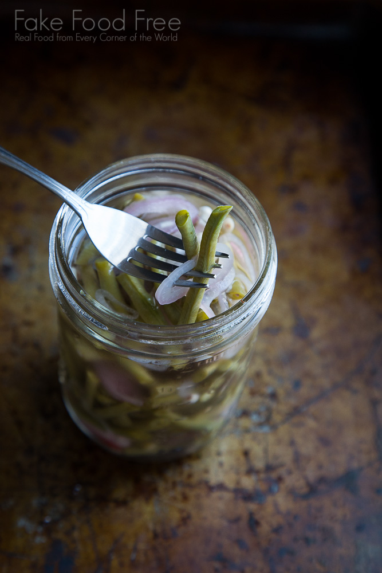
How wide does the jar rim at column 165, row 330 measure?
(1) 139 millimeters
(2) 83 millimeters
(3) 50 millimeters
(2) 83 millimeters
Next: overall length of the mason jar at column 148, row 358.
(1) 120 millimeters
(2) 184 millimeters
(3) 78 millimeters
(1) 120 millimeters
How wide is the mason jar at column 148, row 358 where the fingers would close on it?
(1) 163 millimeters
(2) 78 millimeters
(2) 78 millimeters
